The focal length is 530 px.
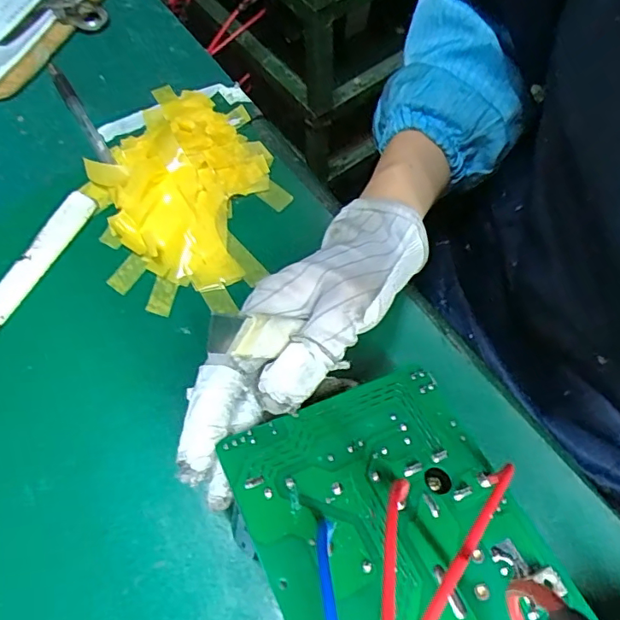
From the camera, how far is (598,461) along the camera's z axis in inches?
13.80

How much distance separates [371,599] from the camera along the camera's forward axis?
7.65 inches

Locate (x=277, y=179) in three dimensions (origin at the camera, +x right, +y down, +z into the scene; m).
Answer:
(-0.023, -0.091, 0.367)

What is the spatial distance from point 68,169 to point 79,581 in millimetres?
271

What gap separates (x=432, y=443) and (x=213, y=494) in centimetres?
9.9

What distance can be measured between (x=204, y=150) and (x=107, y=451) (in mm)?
202

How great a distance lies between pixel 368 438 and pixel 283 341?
58 mm

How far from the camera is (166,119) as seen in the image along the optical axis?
0.39m

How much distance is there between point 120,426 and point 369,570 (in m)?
0.17

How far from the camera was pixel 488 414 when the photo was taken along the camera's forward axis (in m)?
0.29

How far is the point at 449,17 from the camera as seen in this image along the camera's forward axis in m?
0.33

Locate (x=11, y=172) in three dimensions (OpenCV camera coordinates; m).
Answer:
(-0.219, -0.101, 0.385)

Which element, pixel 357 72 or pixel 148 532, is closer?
pixel 148 532

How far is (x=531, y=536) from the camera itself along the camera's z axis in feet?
0.71

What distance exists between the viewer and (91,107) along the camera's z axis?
15.78 inches

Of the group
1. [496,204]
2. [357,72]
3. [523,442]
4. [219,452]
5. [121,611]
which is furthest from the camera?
[357,72]

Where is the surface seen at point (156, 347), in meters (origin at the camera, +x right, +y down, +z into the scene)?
(-0.093, 0.022, 0.317)

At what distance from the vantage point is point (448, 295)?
39.5 centimetres

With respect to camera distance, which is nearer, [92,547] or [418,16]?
[92,547]

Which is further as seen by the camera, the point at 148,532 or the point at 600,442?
the point at 600,442

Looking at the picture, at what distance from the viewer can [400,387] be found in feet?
0.83

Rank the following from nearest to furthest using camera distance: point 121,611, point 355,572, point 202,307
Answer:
point 355,572 → point 121,611 → point 202,307

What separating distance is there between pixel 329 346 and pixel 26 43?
0.39 metres
